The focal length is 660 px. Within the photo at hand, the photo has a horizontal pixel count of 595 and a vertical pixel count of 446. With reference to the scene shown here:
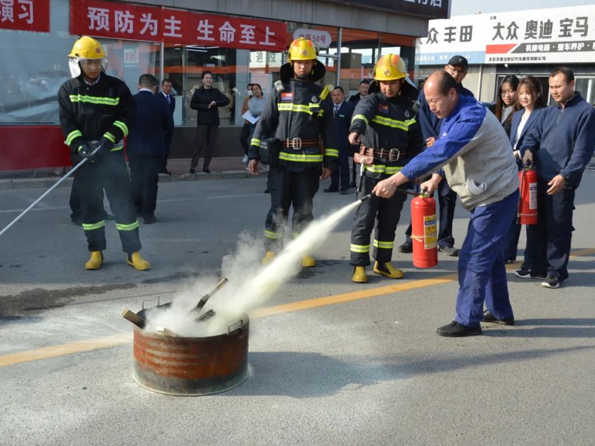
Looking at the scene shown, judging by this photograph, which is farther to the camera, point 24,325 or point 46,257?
point 46,257

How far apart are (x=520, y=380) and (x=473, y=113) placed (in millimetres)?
1755

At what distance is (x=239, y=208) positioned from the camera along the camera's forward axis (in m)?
9.94

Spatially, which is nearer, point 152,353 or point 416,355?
point 152,353

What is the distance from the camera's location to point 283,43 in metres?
17.2

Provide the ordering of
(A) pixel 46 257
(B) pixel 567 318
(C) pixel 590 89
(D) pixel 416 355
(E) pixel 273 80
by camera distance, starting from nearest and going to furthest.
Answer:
1. (D) pixel 416 355
2. (B) pixel 567 318
3. (A) pixel 46 257
4. (E) pixel 273 80
5. (C) pixel 590 89

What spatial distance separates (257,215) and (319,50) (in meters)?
10.2

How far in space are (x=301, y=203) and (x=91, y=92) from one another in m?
2.21

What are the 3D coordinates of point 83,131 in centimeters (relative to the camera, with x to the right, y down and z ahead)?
(-200, -85, 614)

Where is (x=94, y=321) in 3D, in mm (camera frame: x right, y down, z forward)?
(-1510, 734, 4907)

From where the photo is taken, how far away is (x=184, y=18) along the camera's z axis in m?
15.2

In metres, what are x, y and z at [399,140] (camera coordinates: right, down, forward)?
(0.95, -0.77, 6.12)

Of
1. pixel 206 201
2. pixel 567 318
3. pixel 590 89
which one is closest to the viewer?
pixel 567 318

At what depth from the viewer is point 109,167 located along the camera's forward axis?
20.3ft

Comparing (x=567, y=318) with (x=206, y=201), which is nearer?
(x=567, y=318)

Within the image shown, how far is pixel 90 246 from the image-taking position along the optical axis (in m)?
6.33

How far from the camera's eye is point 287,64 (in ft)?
20.5

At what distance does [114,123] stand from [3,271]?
1716mm

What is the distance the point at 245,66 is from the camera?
1706cm

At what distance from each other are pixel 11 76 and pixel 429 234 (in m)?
11.3

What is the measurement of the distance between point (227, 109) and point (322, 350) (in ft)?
43.6

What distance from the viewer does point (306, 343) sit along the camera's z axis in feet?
15.1

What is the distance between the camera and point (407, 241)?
7581 millimetres
